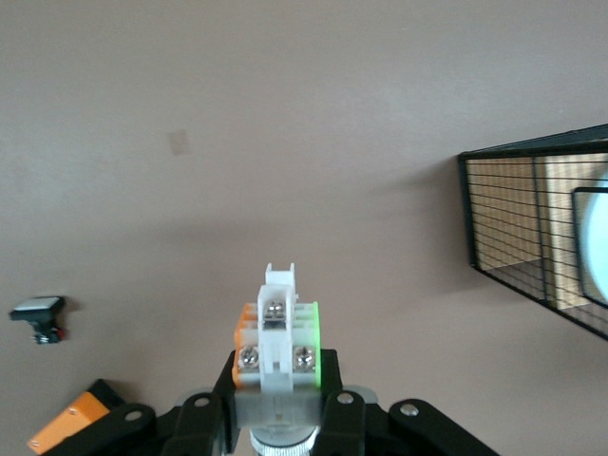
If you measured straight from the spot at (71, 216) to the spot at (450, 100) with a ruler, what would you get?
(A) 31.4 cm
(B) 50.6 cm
B
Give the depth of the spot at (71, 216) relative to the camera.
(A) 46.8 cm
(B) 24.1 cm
A
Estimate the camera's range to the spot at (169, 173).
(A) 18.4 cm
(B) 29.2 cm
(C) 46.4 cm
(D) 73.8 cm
C
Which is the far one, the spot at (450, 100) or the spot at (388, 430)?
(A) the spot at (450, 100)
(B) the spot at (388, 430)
A
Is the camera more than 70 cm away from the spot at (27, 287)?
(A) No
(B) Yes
A
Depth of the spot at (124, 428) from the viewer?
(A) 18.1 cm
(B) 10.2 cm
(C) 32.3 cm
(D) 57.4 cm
B
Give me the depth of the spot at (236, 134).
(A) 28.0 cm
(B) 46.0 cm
B
